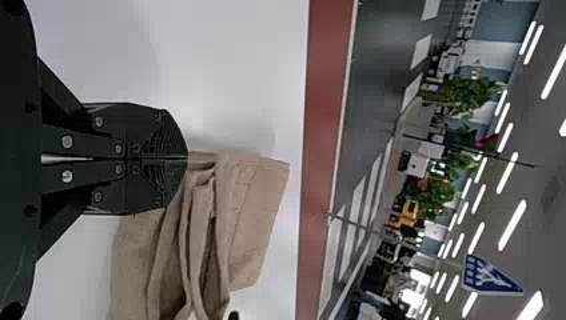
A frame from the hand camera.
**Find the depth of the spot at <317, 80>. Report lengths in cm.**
243.6

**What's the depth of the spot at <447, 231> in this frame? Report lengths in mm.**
12464

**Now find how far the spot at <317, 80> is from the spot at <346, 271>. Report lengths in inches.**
185.6

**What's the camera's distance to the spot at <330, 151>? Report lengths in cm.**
319.0

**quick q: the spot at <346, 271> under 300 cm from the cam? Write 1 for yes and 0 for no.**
0

